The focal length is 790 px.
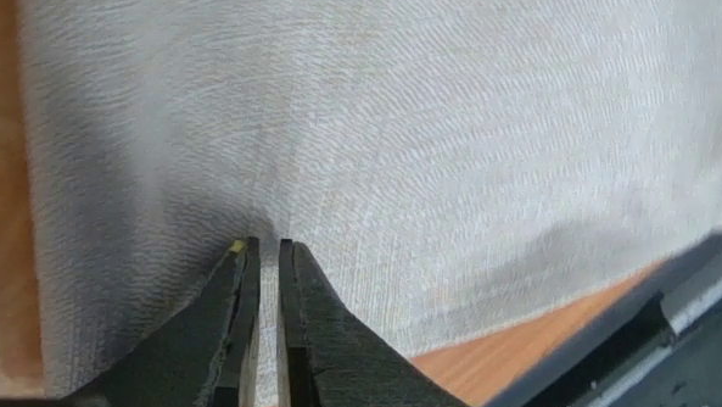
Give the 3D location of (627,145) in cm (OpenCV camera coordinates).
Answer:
(6.7, -1.5, 21.0)

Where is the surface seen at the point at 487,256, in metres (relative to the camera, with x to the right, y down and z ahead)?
(0.030, 0.013, 0.197)

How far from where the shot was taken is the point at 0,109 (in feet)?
0.358

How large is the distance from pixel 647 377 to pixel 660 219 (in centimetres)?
9.7

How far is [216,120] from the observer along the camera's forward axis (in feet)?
0.429

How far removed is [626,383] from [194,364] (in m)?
0.255

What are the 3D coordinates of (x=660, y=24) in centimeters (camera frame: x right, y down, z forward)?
(7.0, -4.2, 19.2)

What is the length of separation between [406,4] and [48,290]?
0.080 m

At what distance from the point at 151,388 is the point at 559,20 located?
124mm

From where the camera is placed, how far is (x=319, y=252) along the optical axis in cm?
16.3

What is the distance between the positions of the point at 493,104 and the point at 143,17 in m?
0.084

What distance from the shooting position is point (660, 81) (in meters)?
0.205

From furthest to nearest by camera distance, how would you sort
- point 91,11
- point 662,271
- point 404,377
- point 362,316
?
point 662,271 > point 362,316 > point 91,11 > point 404,377

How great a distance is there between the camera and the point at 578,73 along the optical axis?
7.21 inches

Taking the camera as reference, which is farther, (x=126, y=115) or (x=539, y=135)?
(x=539, y=135)

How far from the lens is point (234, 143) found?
136 mm

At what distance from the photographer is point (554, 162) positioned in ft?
0.637

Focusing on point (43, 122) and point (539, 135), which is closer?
point (43, 122)

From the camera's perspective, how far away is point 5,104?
109 mm

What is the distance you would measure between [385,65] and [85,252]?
0.209 ft

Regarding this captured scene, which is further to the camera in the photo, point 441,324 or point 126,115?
point 441,324

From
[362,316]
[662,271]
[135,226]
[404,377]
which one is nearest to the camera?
[404,377]

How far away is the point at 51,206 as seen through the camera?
0.120 metres
